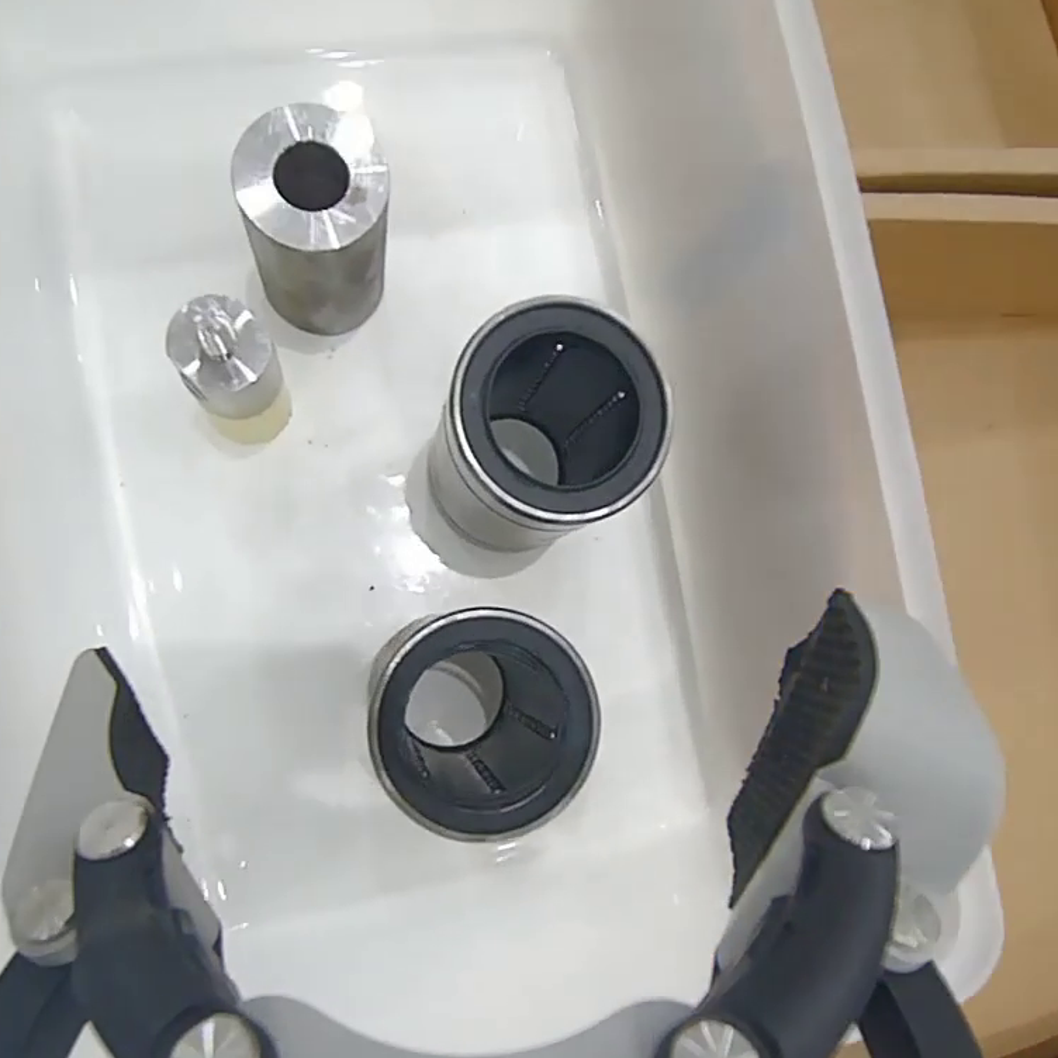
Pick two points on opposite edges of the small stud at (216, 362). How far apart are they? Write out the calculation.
True size ≈ 2.4 cm
Opposite edges: (182, 382), (266, 334)
Size in pixels = √((266 - 182)² + (382 - 334)²) = 97 px
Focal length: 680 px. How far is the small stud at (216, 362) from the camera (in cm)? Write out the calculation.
Distance from the camera = focal length × true size / size in pixels = 680 × 2.4 / 97 = 16.8 cm
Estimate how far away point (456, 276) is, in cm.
22.0
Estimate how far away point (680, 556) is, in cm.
22.5
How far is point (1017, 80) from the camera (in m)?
0.250
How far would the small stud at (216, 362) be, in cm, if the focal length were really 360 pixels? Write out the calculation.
Distance from the camera = focal length × true size / size in pixels = 360 × 2.4 / 97 = 8.9 cm
